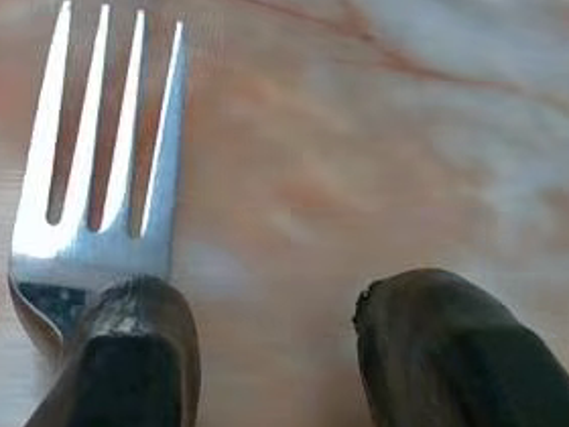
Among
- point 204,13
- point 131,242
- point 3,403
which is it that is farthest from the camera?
point 204,13

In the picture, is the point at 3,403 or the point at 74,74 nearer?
the point at 3,403

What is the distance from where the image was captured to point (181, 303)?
0.106 meters

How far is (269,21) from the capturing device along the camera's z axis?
0.553 ft

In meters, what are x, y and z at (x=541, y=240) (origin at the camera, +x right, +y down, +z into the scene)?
(0.044, 0.005, 0.152)

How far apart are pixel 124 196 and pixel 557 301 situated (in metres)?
0.074

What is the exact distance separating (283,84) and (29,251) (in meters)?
0.062

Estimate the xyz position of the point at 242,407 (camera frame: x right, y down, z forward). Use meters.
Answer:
(-0.006, 0.027, 0.111)

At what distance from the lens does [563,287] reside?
0.147 m

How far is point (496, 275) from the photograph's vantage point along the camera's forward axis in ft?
0.472

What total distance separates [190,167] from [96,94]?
2.2 cm

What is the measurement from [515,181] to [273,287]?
0.058 meters

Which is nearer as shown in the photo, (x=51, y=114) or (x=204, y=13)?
(x=51, y=114)

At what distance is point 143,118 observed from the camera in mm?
141

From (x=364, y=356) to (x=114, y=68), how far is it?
6.9cm

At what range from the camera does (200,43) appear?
0.158 meters

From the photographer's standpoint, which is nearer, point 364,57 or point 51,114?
point 51,114

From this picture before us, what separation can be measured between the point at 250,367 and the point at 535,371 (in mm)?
50

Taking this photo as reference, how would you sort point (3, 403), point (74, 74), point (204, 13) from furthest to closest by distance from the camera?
point (204, 13), point (74, 74), point (3, 403)

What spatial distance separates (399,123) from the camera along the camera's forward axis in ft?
0.527

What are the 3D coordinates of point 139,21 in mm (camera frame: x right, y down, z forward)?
(-28, -36, 157)

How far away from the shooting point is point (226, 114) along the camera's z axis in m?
0.148

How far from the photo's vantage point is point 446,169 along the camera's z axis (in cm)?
15.6
